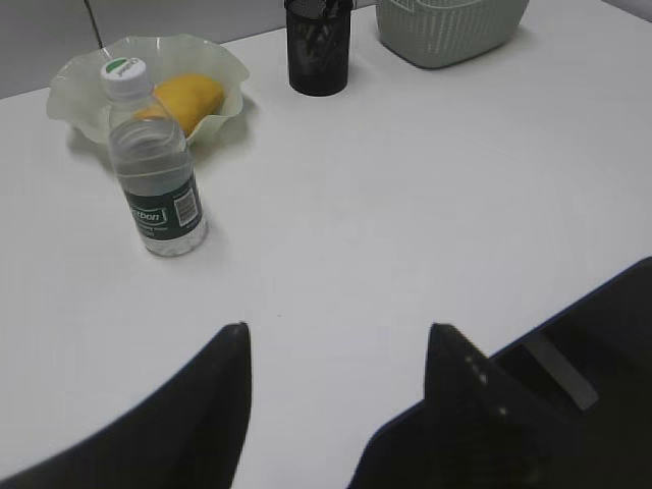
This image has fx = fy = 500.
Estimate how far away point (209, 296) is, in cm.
42.2
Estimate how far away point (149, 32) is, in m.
0.663
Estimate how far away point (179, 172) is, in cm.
38.8
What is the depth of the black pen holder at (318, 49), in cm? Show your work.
Real size ≈ 7.4 cm
Opposite edges: (287, 48), (348, 48)
Size in pixels = 348 − 287 = 61 px
Distance from the camera = focal length × real size / size in pixels = 500 × 7.4 / 61 = 60.7 cm
